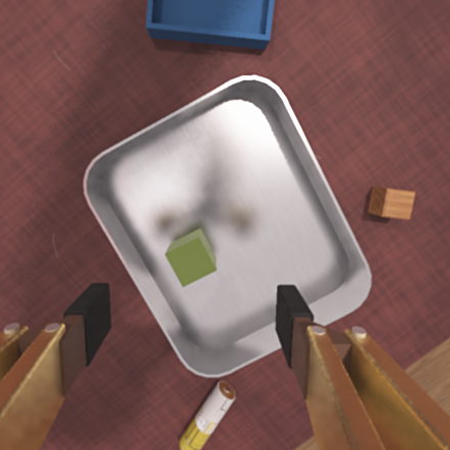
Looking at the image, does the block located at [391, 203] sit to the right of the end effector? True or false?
True.
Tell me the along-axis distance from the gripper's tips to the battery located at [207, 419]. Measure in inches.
2.9 in.
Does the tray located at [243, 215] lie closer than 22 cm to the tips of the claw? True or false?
True.
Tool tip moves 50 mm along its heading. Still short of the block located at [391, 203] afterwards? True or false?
True.
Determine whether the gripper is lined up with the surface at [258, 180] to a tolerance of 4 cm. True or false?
False.
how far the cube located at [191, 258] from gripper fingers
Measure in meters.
0.065 m.
